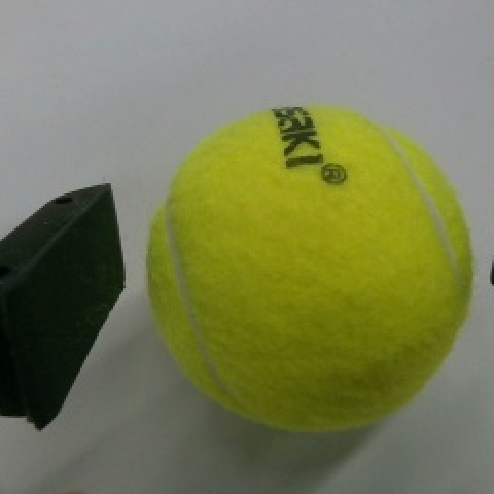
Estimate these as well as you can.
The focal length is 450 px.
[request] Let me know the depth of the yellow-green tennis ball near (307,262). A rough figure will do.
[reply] about 6 cm
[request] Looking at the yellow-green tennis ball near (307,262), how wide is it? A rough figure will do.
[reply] about 5 cm
